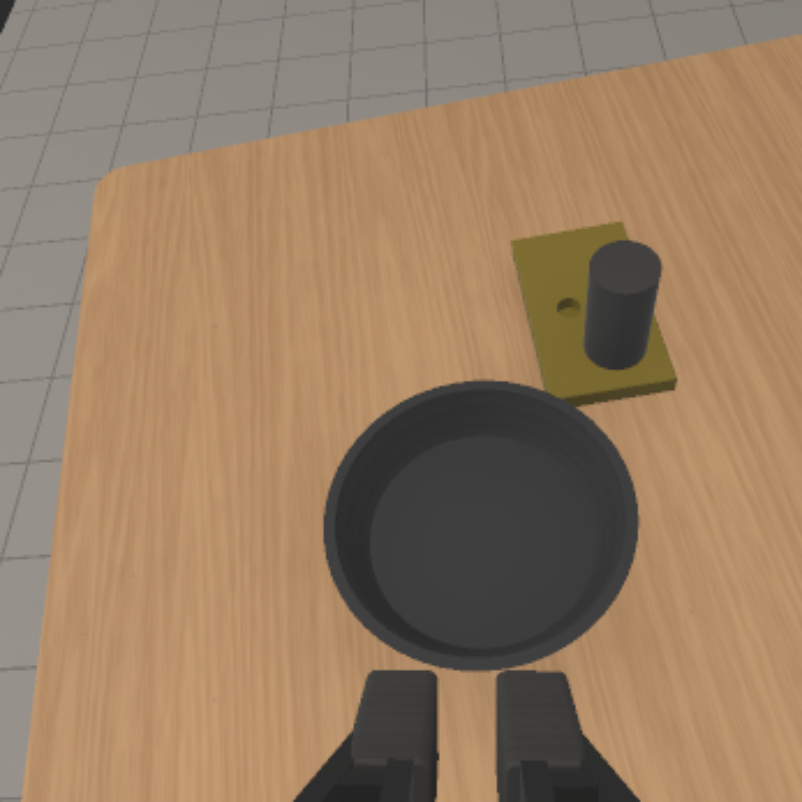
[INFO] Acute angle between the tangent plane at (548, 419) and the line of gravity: 22 deg
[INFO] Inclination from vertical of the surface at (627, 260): 90 deg
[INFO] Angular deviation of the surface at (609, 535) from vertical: 24 deg
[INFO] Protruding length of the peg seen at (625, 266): 44 mm
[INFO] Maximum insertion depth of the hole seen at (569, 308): 6 mm
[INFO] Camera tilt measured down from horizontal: 56 deg
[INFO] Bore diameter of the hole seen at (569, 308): 10 mm
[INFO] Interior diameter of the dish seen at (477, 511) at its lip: 94 mm
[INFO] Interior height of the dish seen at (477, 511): 19 mm
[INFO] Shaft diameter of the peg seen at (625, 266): 24 mm
